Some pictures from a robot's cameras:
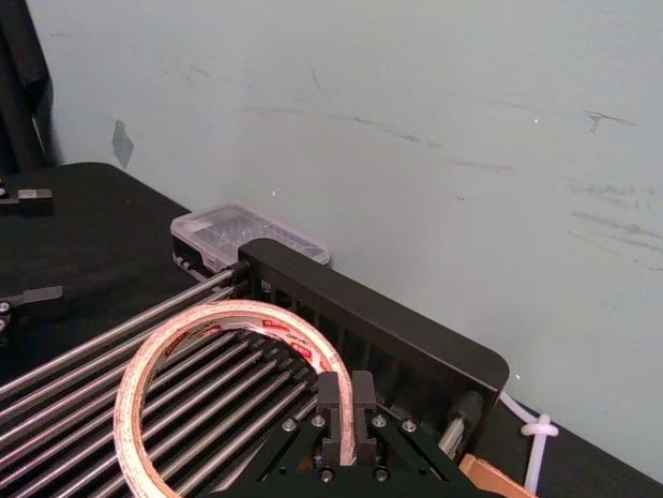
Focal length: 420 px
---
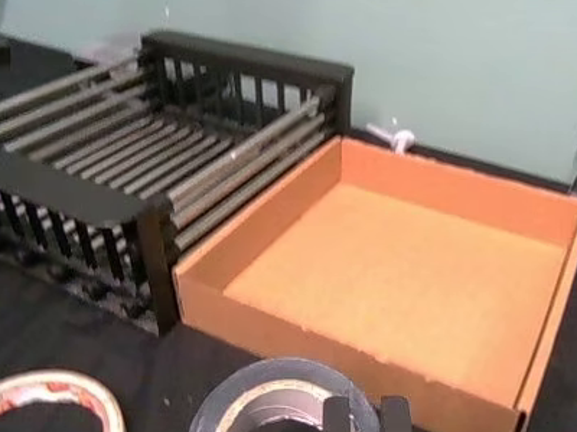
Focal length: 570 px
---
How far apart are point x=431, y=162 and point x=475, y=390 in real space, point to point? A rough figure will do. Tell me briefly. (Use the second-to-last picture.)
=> Roughly 7 inches.
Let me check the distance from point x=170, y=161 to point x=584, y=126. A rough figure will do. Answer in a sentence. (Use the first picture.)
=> The distance is about 20 inches.
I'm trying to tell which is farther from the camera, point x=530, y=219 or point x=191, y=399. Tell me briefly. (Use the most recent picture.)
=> Point x=530, y=219, I'd say.
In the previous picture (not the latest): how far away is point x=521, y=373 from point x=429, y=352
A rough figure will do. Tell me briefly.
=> Looks like 5 inches.
